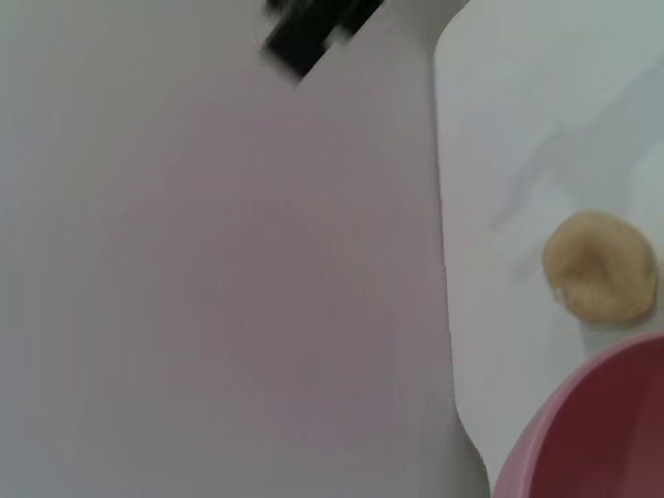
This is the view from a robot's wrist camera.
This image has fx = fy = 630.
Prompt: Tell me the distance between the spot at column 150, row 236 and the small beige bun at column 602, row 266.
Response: 24.9 centimeters

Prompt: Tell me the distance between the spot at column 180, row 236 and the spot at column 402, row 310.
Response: 17.0 centimeters

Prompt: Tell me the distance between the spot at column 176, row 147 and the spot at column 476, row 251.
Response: 22.6 centimeters

